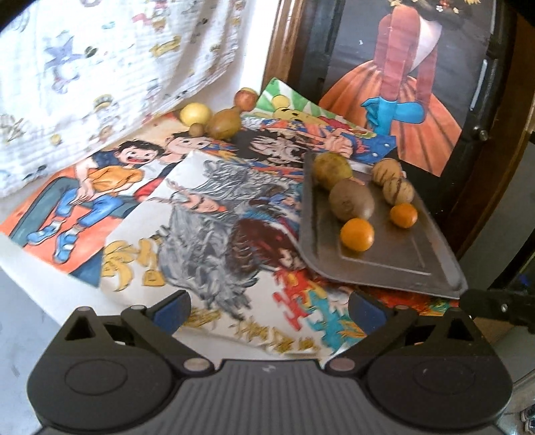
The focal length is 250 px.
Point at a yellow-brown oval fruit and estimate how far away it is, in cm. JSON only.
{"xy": [385, 169], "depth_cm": 36.6}
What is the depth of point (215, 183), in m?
0.289
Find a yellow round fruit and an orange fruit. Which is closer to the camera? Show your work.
Yellow round fruit: pixel (196, 112), depth ≈ 42.0 cm
Orange fruit: pixel (357, 234), depth ≈ 23.3 cm
Compare the depths: 23.3 < 42.0
Answer: orange fruit
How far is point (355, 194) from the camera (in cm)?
25.6
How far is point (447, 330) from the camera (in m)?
0.063
